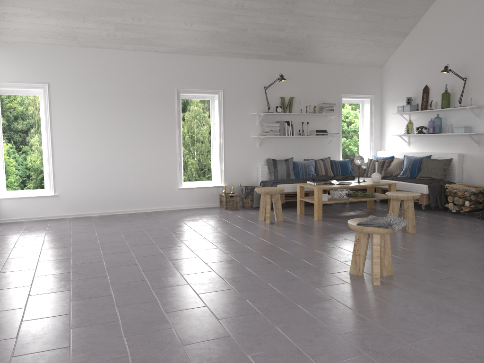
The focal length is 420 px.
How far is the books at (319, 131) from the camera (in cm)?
805.5
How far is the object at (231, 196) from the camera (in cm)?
741.3
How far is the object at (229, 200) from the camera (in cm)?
727.5
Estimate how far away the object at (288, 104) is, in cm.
784.8
